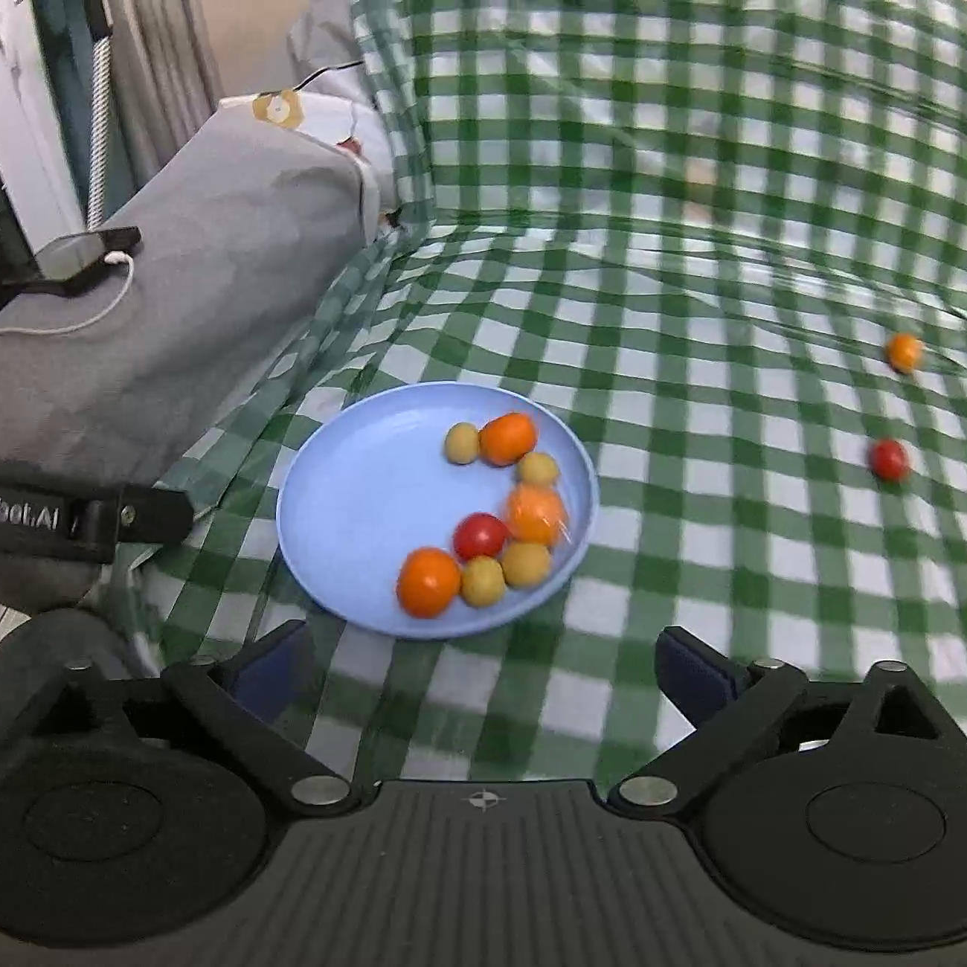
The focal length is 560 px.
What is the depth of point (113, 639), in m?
0.266
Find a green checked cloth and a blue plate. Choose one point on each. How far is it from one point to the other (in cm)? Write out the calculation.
Green checked cloth: pixel (674, 223), depth ~ 57.7 cm
Blue plate: pixel (372, 488), depth ~ 36.7 cm
Gap in the image plane ~ 43.8 cm
Depth gap = 57.7 - 36.7 = 21.0 cm
Total distance = sqrt(gap in the image plane**2 + depth gap**2) = sqrt(43.8**2 + 21.0**2) = 48.6 cm
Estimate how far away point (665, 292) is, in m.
0.500
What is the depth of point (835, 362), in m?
0.429
